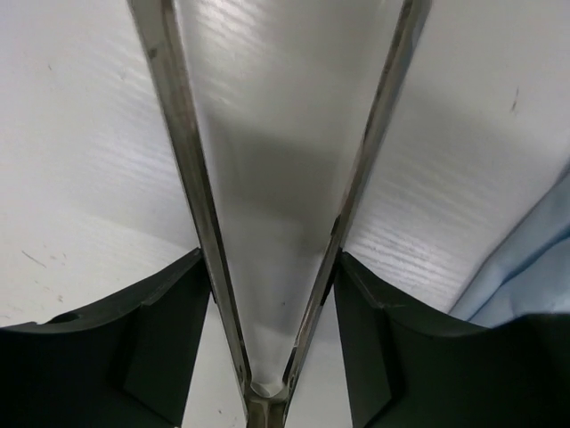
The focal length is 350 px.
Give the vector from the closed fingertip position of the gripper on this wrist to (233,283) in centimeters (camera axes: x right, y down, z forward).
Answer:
(-1.7, 1.3, 1.0)

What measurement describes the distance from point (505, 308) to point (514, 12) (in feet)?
0.360

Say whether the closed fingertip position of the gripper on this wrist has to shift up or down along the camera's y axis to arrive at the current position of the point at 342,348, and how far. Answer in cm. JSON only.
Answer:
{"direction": "down", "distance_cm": 3.0}

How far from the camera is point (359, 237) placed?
145 millimetres

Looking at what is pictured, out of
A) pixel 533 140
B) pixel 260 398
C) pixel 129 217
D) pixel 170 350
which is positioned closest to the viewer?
pixel 170 350

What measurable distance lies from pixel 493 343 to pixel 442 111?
99mm

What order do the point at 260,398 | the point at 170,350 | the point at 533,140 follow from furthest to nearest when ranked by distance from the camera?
the point at 260,398 → the point at 533,140 → the point at 170,350

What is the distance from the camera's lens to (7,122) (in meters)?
0.126

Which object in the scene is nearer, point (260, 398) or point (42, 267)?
point (42, 267)

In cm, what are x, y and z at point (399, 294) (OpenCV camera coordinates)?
(3.1, 2.1, 9.4)

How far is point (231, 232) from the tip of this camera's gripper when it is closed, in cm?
2.0

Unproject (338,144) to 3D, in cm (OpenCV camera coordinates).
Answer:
(1.9, -2.6, 12.6)

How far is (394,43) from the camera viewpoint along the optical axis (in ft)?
0.358

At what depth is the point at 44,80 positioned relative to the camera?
0.119 m

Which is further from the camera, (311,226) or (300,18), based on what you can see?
(311,226)

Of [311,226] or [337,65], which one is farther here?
[311,226]

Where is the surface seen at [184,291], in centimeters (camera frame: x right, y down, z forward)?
(-3.3, 2.4, 11.4)

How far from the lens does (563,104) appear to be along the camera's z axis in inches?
4.57

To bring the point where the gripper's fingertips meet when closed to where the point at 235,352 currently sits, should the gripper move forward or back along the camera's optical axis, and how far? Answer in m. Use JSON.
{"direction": "forward", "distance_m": 0.026}

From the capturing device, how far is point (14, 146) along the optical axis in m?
0.131

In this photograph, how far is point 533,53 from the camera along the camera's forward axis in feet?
0.357

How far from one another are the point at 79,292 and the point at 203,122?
4.22 inches

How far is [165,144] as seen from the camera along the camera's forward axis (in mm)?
129

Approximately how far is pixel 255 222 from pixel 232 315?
1.95 inches

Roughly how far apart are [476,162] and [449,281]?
0.183 feet

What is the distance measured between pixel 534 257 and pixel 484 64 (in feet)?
0.252

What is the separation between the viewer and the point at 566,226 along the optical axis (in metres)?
0.127
